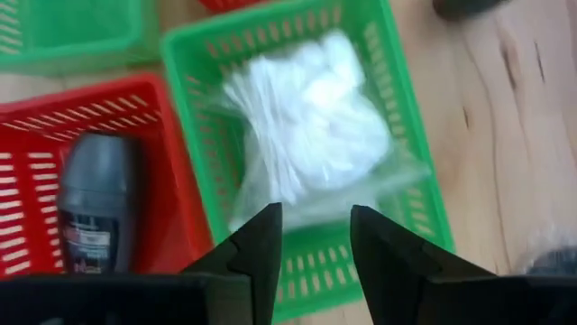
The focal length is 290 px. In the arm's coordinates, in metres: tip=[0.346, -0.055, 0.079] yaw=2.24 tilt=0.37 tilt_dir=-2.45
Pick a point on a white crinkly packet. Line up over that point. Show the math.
White crinkly packet: at (306, 117)
Spot straight below the gripper: (310, 202)
Error right in the picture ≈ -0.002 m
Error up in the picture ≈ 0.042 m
Picture right, in the arm's axes = (cos(yaw), sin(yaw)) = (cos(2.24), sin(2.24)) = (-0.620, 0.784)
Picture up, in the arm's axes = (-sin(yaw), cos(yaw)) = (-0.784, -0.620)
Move = error right · picture right + error up · picture up = -0.002 · (-0.620, 0.784) + 0.042 · (-0.784, -0.620) = (-0.032, -0.028) m
Target = tip + move = (0.346, -0.055) + (-0.032, -0.028) = (0.314, -0.083) m
Distance to move = √((-0.032)² + (-0.028)²) = 0.043 m
Lined up to begin with (within 0.02 m)? 0.043 ≥ 0.02, so no
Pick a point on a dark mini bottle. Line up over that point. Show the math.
Dark mini bottle: at (90, 208)
Spot straight below the gripper: (310, 202)
Error right in the picture ≈ -0.119 m
Error up in the picture ≈ -0.005 m
Picture right, in the arm's axes = (cos(yaw), sin(yaw)) = (cos(2.24), sin(2.24)) = (-0.620, 0.784)
Picture up, in the arm's axes = (-sin(yaw), cos(yaw)) = (-0.784, -0.620)
Move = error right · picture right + error up · picture up = -0.119 · (-0.620, 0.784) + (-0.005) · (-0.784, -0.620) = (0.078, -0.090) m
Target = tip + move = (0.346, -0.055) + (0.078, -0.090) = (0.424, -0.145) m
Distance to move = √(0.078² + (-0.090)²) = 0.119 m
Lined up to begin with (within 0.02 m)? 0.119 ≥ 0.02, so no
